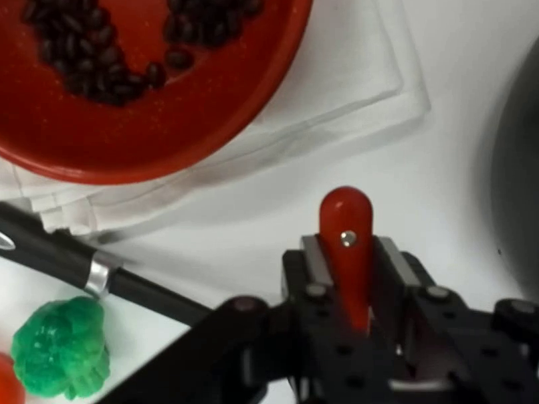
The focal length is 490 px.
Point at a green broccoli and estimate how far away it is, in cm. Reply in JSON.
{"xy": [61, 349], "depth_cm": 25.8}
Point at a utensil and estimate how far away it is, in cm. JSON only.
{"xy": [346, 219], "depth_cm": 15.5}
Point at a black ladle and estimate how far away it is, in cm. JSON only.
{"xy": [20, 229], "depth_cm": 26.1}
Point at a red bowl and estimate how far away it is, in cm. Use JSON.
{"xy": [114, 159], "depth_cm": 19.6}
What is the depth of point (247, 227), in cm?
27.5
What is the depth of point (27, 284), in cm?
29.3
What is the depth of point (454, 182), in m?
0.26
